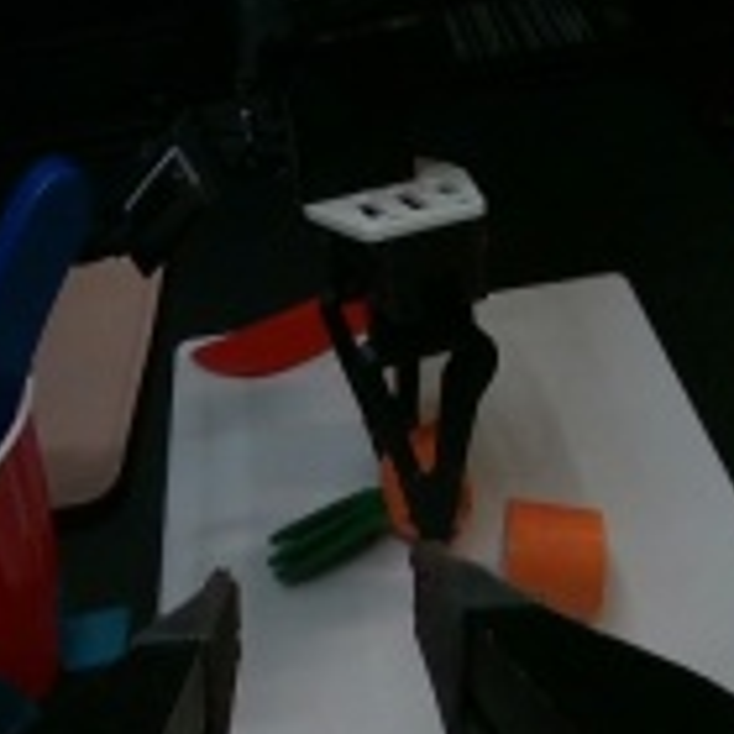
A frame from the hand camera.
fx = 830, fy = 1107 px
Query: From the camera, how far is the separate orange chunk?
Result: approx. 13.3 inches
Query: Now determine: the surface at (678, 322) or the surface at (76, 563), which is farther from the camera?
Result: the surface at (678, 322)
